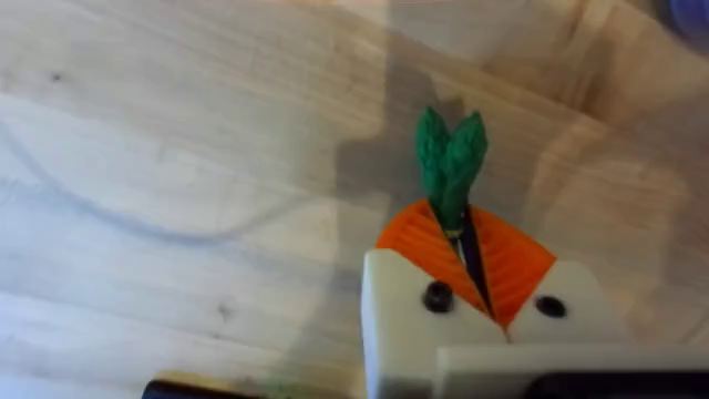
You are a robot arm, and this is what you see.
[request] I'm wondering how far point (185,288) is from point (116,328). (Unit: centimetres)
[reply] 6 cm
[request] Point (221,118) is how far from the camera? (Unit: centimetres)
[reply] 20 cm
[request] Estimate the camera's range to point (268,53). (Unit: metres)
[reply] 0.18 m
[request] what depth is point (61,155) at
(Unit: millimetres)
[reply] 203 mm
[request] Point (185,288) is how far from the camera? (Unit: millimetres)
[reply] 255 mm
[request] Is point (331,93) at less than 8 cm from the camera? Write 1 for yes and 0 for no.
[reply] 0
